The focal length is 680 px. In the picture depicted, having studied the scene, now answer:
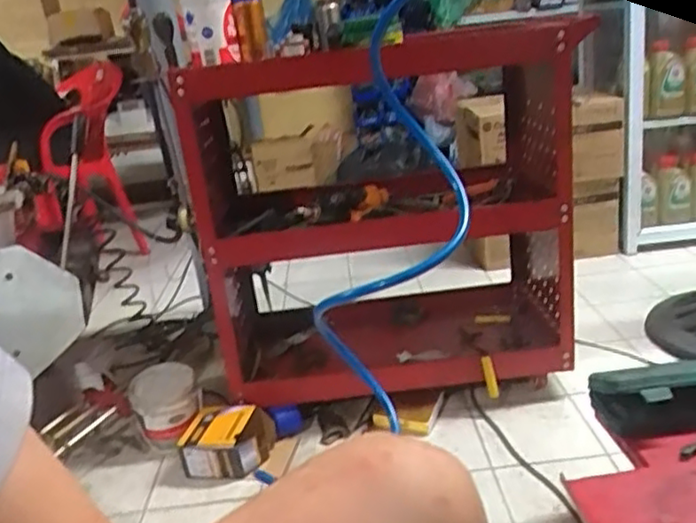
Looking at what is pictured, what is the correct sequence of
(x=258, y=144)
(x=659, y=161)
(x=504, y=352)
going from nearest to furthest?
(x=504, y=352) → (x=659, y=161) → (x=258, y=144)

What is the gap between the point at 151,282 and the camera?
73.50 inches

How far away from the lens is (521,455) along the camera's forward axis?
46.17 inches

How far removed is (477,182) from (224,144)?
519 mm

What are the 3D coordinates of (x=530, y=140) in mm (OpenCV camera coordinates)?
(320, -211, 1190)

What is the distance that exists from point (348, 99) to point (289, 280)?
71.9 centimetres

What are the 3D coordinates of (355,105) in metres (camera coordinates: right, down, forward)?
(0.026, -0.565, 2.458)

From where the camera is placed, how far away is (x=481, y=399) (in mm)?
1360

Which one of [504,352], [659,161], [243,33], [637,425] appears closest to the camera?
[637,425]

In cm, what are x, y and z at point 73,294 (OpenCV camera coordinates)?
(-47.6, 5.7, 117.6)

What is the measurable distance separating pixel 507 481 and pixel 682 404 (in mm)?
328

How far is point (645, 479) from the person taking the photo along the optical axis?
0.815m

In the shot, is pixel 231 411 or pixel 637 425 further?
pixel 231 411

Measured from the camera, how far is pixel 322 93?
7.898ft

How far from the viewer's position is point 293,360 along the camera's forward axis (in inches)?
57.12

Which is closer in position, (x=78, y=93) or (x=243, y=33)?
(x=243, y=33)

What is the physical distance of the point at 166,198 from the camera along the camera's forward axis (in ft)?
8.670

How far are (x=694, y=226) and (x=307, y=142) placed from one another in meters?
1.219

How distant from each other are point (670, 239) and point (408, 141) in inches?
33.15

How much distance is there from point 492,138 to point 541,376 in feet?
1.842

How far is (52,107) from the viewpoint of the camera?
194.9 centimetres

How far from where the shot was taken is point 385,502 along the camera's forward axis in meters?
0.353
